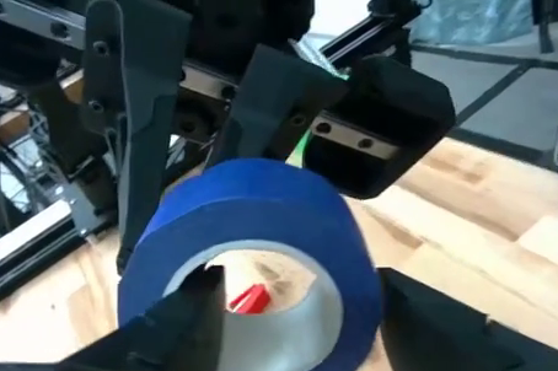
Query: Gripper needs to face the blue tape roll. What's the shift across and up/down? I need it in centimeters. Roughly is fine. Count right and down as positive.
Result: [-1, -3]
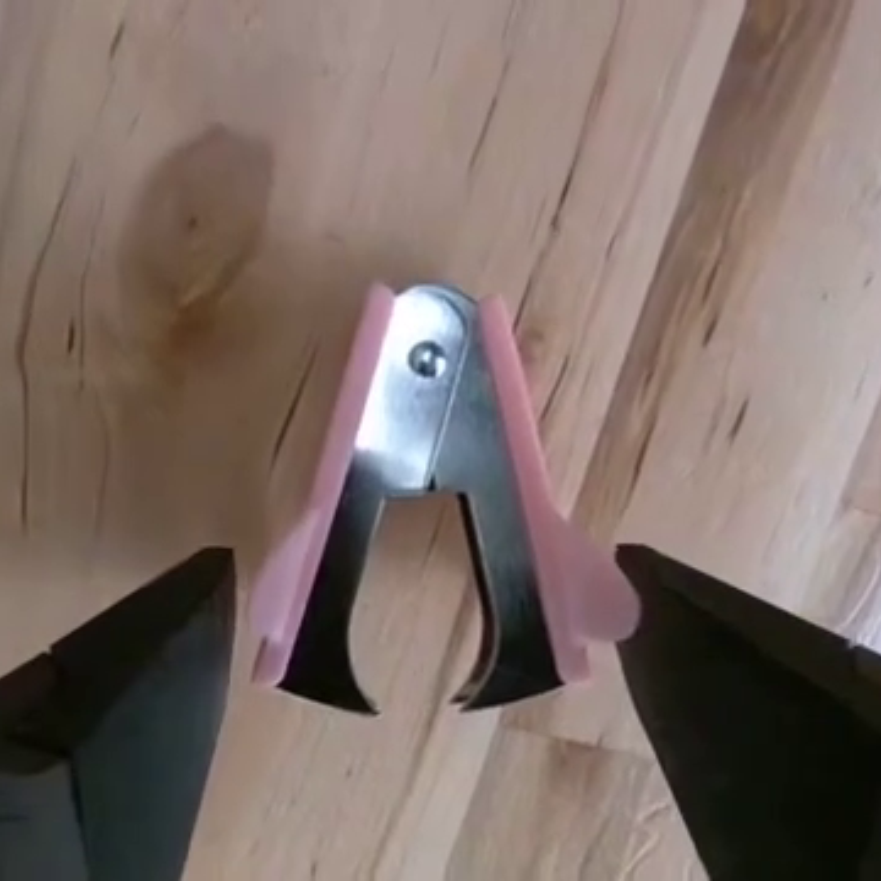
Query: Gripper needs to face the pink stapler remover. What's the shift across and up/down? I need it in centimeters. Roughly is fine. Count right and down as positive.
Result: [0, -2]
